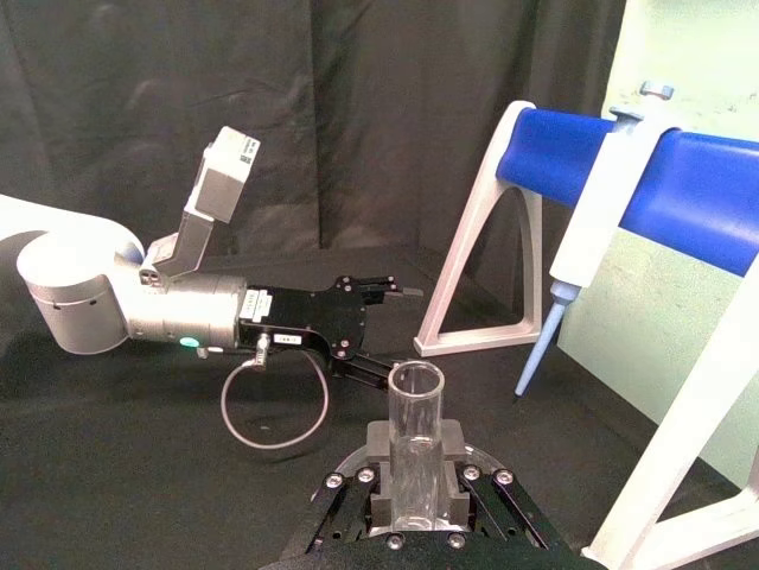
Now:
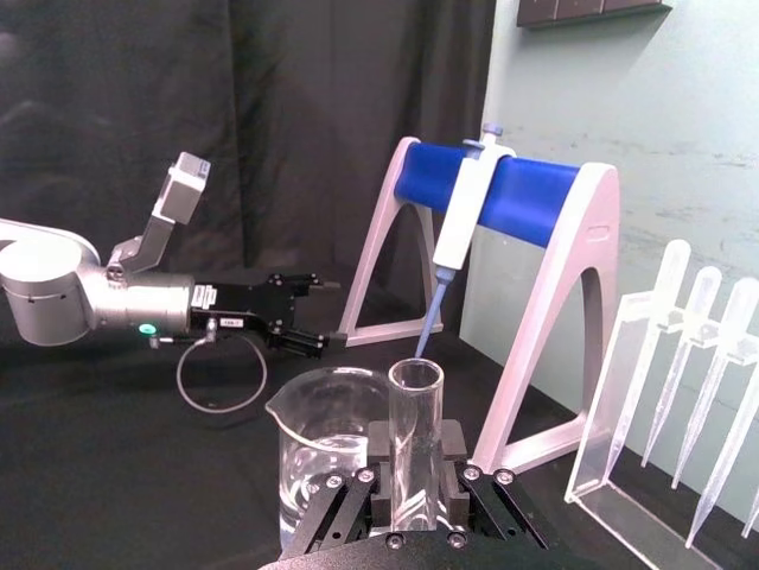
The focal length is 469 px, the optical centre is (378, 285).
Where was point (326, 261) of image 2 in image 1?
[409, 243]
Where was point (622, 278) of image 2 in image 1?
out of view
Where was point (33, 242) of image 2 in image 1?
[67, 234]
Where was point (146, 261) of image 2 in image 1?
[183, 266]
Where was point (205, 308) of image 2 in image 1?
[257, 320]
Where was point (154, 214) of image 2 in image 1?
[188, 209]
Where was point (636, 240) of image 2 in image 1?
out of view
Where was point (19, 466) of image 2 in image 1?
[48, 491]
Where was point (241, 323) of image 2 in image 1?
[299, 340]
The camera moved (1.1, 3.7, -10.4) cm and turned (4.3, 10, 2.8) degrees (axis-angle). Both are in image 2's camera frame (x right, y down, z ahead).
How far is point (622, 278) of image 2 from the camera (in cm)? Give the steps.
Match in image 1: out of view, so can't triangulate
Estimated depth ≈ 75.7 cm
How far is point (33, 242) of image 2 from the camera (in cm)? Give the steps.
Match in image 1: (67, 234)
Lens distortion: small
Without the rotation = (67, 234) rotated by (-4.3, -10, -2.8) degrees = (-68, 284)
Disparity in x = -68 - 33 = -101 px
Pixels from centre = -68 - 378 = -446 px
Depth = (focal length · move right - pixels from centre · move ahead) / disparity = (469 · 1.1 - (-446) · (-10.4)) / (-101) = (515.9 - 4638.4) / (-101) = -4122.5 / (-101) = 40.8 cm
